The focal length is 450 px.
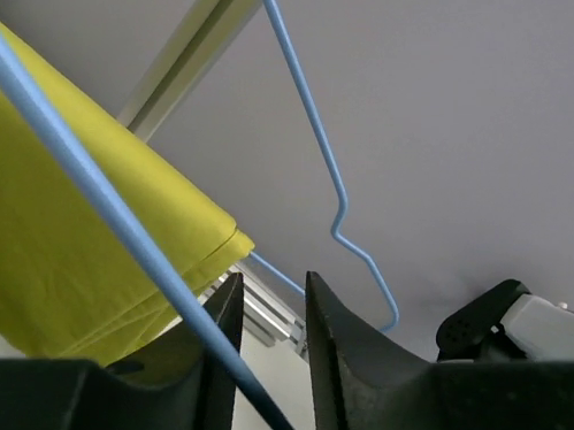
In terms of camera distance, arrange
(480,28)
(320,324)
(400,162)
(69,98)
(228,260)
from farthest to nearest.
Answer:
(400,162) > (480,28) > (228,260) > (69,98) > (320,324)

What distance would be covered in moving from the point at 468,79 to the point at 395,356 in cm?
42.4

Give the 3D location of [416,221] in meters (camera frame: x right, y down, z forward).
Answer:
(0.159, 0.008, 0.552)

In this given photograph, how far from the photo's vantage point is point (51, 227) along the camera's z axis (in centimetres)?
21.7

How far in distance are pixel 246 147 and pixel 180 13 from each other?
0.555ft

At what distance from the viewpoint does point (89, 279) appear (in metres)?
0.232

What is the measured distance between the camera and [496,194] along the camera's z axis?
1.636 feet

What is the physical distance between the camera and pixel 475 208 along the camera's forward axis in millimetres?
515

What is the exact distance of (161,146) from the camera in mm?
605

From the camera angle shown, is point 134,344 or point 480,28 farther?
point 480,28

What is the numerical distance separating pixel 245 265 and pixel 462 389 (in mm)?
619

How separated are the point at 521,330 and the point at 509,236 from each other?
108 millimetres

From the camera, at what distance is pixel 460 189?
1.671 ft

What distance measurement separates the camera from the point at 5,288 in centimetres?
24.3

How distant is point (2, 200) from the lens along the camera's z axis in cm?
21.2

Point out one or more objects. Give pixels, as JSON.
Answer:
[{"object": "thin blue wire hanger", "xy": [113, 208]}]

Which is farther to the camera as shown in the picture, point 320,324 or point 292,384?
point 292,384

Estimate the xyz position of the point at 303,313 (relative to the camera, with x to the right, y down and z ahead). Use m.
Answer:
(0.025, 0.152, 0.689)
